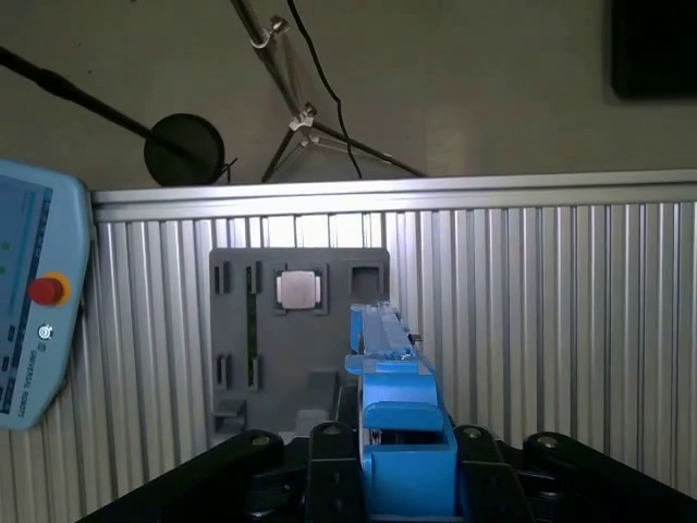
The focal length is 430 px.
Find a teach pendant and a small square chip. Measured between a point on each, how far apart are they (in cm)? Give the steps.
Teach pendant: pixel (33, 306), depth ≈ 46.2 cm
Small square chip: pixel (301, 290), depth ≈ 47.9 cm
Gap across the image ≈ 29.0 cm
Depth gap = 47.9 − 46.2 = 1.7 cm
Straight-line distance = √(gap across the image² + depth gap²) = √(29.0² + 1.7²) = 29.0 cm
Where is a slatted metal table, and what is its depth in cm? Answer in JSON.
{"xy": [545, 327], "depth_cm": 50.3}
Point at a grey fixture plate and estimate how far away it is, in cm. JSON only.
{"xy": [234, 327], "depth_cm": 49.3}
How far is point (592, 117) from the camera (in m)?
1.274
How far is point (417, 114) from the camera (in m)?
1.278
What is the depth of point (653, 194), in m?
0.494
